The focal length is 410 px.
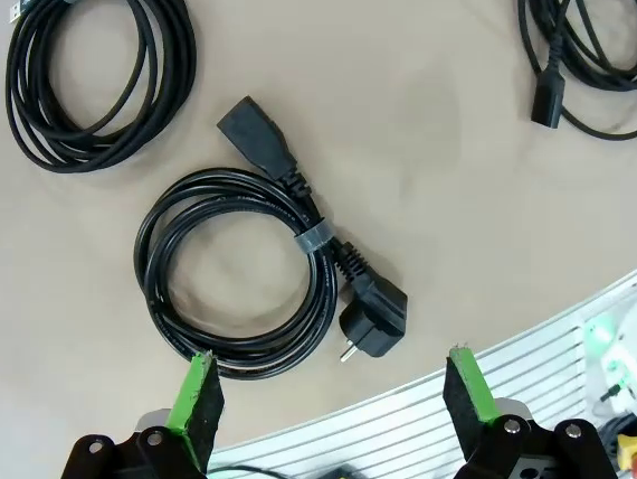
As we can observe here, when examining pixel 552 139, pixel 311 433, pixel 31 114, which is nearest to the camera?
pixel 31 114

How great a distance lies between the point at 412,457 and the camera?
20.02 inches

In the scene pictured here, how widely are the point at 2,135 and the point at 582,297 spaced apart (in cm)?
43.0

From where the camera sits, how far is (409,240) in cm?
23.9

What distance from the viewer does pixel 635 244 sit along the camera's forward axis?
242mm

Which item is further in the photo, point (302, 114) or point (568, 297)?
point (568, 297)

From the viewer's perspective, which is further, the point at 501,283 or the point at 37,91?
the point at 501,283

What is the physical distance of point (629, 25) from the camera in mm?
188

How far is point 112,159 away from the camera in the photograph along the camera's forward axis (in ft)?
0.66

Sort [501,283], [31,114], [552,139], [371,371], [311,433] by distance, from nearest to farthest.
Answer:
[31,114] → [552,139] → [501,283] → [371,371] → [311,433]

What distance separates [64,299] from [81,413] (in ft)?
0.38

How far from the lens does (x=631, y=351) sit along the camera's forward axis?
1.307 ft

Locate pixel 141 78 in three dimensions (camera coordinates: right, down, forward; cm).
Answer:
(-10.0, -9.1, 20.2)

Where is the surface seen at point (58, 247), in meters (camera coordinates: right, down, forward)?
(-0.178, 0.004, 0.238)

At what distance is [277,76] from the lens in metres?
0.21

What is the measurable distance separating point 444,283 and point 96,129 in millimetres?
227

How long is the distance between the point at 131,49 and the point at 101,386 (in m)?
0.25

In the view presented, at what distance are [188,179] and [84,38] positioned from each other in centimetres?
11.3

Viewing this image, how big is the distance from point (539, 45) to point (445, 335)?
7.81 inches

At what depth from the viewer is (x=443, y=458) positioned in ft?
1.68

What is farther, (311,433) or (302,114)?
(311,433)

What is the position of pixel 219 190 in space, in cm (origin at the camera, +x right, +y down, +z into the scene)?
(-5.5, -2.7, 22.0)

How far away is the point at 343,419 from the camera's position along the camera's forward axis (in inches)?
18.80
